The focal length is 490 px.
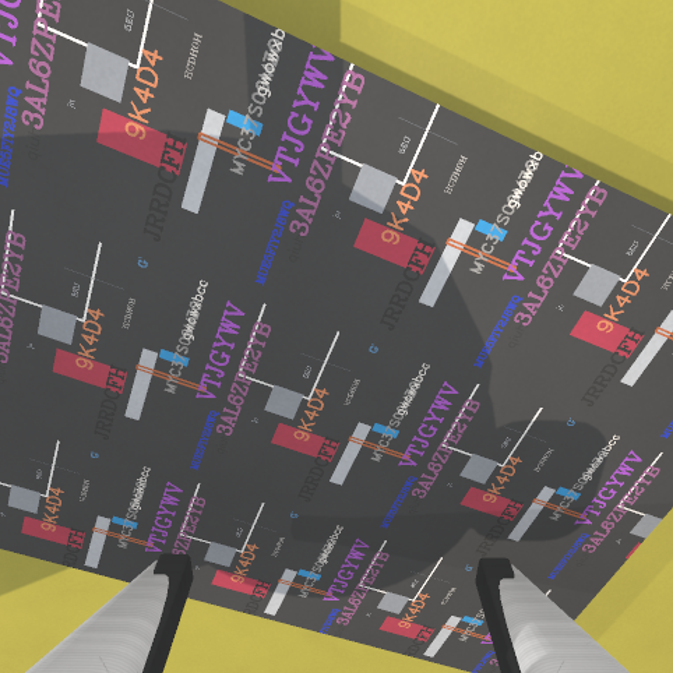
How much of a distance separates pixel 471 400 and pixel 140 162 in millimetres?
84

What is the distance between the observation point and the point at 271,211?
0.313ft

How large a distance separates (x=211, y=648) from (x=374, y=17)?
0.625 ft

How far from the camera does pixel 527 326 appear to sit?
10.4 cm

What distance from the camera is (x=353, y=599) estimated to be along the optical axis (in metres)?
0.138

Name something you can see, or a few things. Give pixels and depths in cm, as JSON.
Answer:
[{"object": "book", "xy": [302, 320], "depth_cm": 10.4}]

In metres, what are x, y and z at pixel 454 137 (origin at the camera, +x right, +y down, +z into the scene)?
(0.022, -0.036, 0.090)

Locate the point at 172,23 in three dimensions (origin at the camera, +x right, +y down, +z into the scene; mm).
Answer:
(-27, -52, 83)

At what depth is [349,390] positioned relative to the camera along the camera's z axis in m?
0.111

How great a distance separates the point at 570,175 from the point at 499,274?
22mm

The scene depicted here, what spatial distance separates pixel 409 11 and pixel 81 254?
80 millimetres

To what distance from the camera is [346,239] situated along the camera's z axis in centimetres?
9.7

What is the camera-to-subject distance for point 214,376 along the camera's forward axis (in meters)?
0.110

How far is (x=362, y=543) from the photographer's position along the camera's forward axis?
12.9cm

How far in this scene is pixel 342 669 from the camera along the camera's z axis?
173 mm
